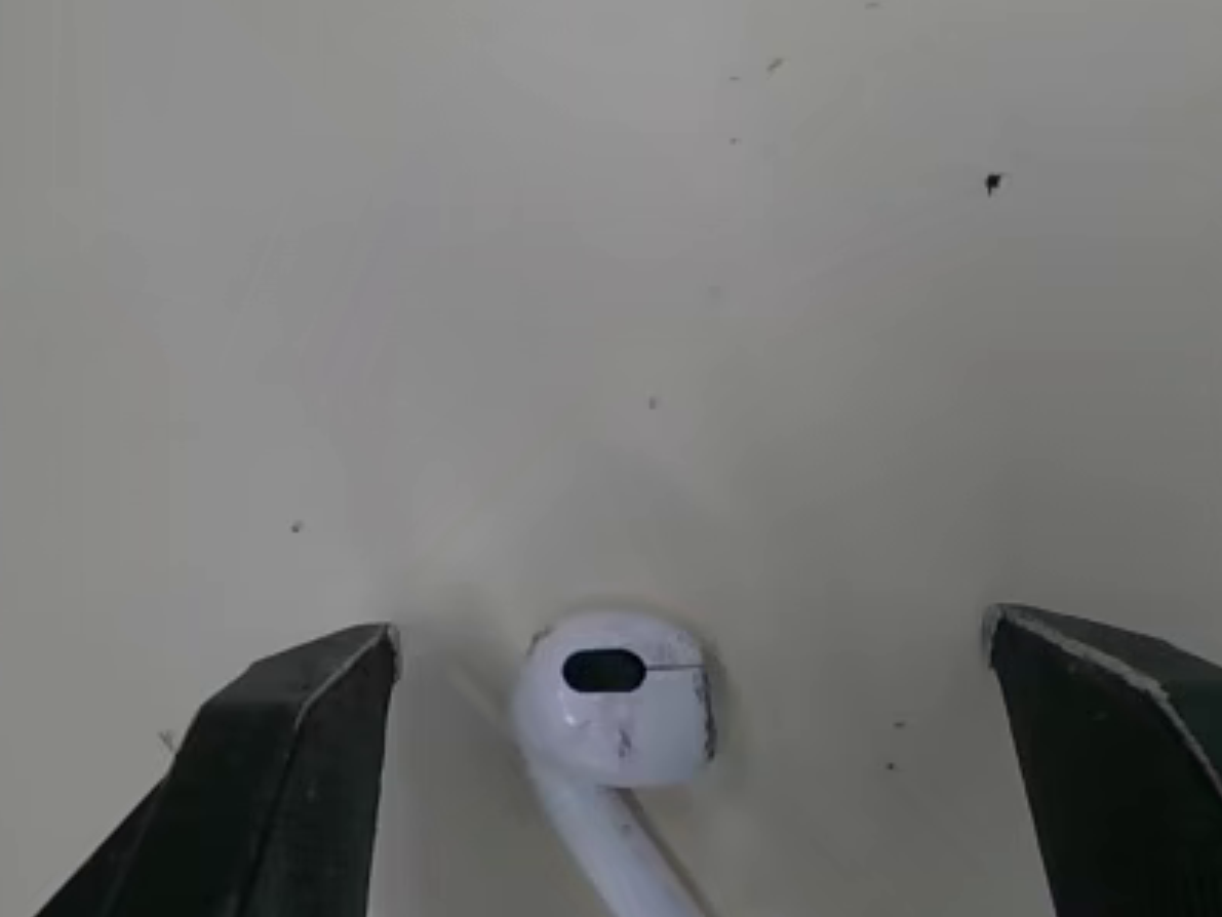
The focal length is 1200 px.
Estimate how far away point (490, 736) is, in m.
0.110
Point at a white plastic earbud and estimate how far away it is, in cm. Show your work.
Pixel: (611, 703)
Edges: (612, 613), (612, 915)
Apparent span = 915 - 613 = 302 px
Actual span ≈ 2.7 cm
Depth = focal length · actual span / apparent span = 1200 · 2.7 / 302 = 10.7 cm
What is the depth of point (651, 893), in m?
0.106
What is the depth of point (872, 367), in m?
0.106
